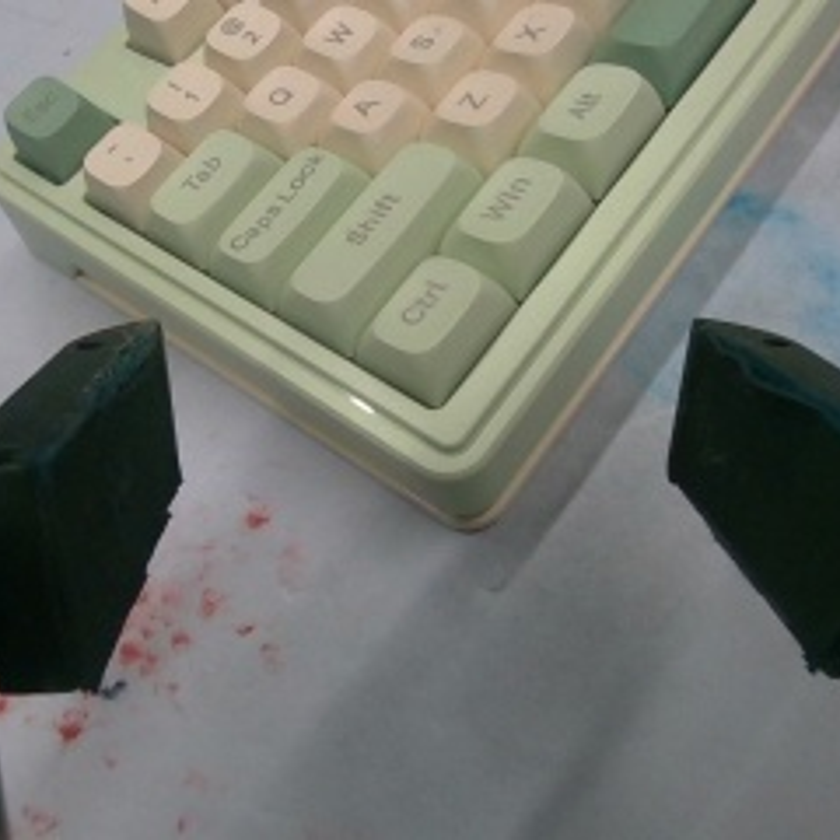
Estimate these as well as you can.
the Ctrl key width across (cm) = 2.2
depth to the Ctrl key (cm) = 11.9
